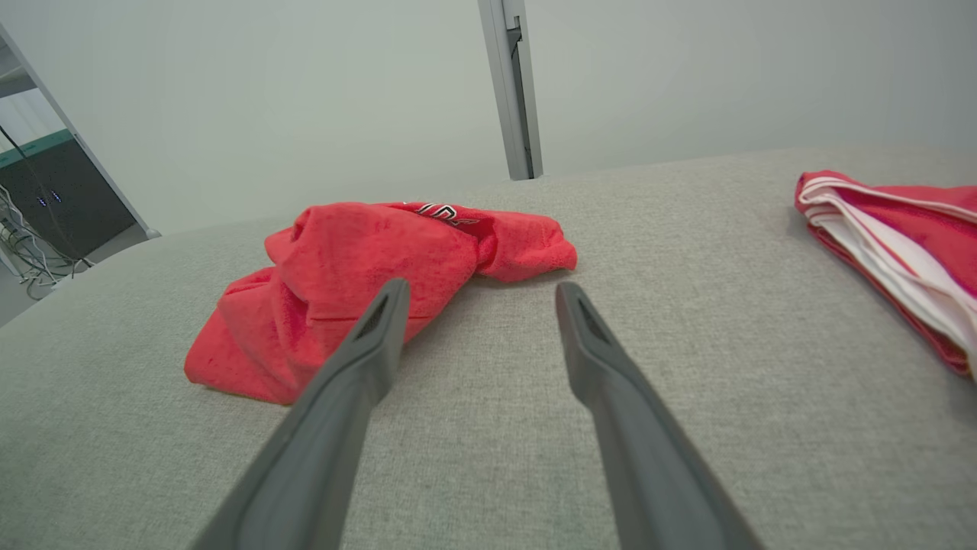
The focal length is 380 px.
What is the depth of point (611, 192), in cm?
33.6
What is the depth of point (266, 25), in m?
0.61
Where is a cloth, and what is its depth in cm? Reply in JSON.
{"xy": [901, 230], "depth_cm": 19.3}
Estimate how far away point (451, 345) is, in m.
0.21
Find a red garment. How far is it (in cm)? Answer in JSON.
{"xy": [354, 245], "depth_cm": 19.2}
